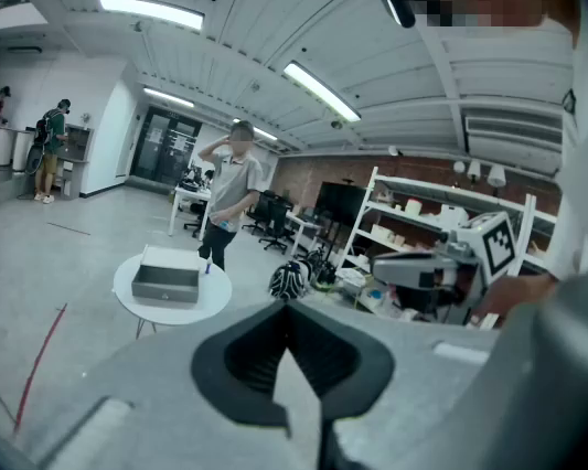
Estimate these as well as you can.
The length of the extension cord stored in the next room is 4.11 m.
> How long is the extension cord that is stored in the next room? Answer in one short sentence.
The extension cord is 4.11 m long.
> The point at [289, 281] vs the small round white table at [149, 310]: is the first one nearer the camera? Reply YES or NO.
NO
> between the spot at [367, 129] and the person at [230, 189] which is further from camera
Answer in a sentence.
It's the spot at [367, 129].
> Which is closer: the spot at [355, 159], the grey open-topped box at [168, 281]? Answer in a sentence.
It looks like the grey open-topped box at [168, 281] is nearer.
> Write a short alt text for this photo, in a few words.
Gripper's view of a busy workshop room
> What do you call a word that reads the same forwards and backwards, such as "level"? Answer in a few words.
A palindrome
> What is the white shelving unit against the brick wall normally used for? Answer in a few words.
Storing things
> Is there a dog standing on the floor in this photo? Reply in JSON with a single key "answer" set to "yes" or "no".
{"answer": "no"}
